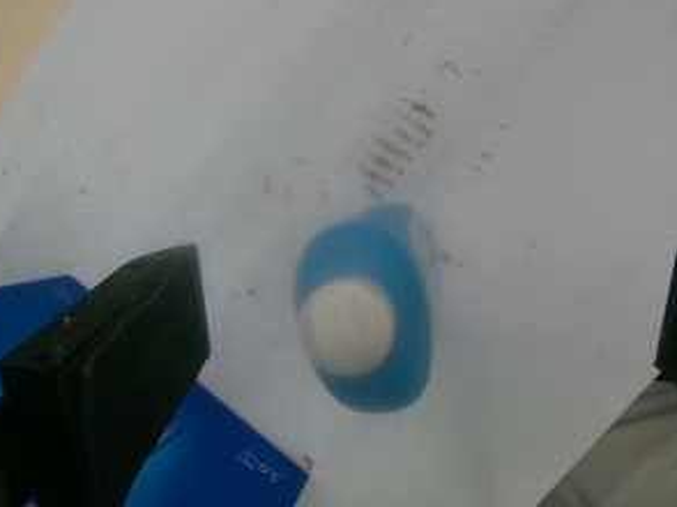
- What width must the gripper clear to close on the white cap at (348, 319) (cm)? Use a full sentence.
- The breadth of the white cap at (348, 319) is about 3.2 centimeters.
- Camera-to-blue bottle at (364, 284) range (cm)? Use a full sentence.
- The z-distance from the camera to the blue bottle at (364, 284) is 17.3 centimeters.
